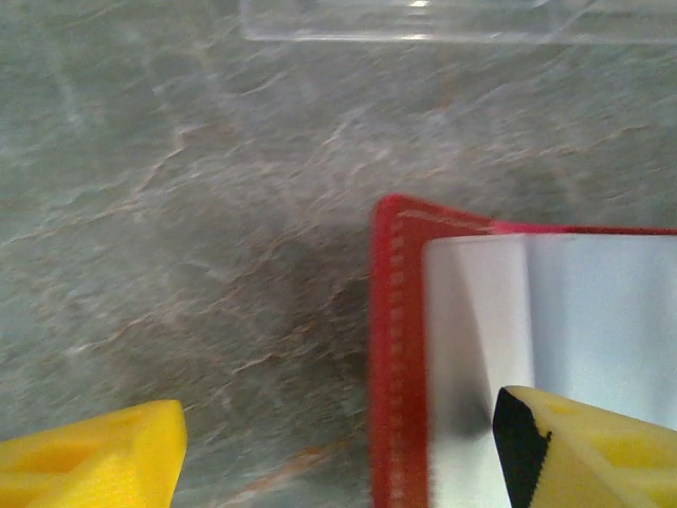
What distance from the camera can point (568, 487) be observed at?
0.212ft

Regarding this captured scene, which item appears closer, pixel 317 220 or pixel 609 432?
pixel 609 432

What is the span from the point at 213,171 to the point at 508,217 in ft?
0.299

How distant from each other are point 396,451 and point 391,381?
1.9 cm

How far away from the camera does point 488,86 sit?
0.428 feet

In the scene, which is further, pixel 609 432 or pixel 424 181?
pixel 424 181

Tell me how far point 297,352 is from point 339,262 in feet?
0.092

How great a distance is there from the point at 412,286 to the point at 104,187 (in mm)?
85

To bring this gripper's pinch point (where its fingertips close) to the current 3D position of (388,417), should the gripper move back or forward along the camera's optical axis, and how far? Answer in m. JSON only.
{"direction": "forward", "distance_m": 0.018}

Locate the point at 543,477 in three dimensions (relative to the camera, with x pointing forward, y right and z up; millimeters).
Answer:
(72, 37, -39)

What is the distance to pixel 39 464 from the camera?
0.070 meters

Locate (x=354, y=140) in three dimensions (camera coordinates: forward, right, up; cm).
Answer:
(12.1, 0.6, 3.3)

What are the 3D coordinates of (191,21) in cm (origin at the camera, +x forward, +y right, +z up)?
(11.0, -3.8, 6.2)

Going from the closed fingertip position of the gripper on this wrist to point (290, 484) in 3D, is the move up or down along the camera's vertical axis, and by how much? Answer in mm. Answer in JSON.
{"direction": "down", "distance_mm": 30}

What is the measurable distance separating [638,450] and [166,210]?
112 millimetres

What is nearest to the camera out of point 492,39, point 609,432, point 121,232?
point 609,432

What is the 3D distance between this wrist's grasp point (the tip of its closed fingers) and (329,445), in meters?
0.033

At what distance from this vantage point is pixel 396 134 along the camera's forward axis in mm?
124

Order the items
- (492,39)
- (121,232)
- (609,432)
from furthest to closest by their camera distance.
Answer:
(492,39), (121,232), (609,432)

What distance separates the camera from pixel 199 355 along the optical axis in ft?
0.366

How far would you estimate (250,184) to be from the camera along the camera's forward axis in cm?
11.4

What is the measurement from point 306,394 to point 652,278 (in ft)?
0.377

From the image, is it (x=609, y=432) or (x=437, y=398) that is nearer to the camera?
(x=609, y=432)

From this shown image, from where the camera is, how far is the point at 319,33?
11.8 cm

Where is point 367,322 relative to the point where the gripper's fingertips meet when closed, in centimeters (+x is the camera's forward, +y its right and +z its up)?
(2.9, 0.9, 1.5)

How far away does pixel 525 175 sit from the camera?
13.4 cm

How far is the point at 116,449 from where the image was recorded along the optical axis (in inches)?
2.68
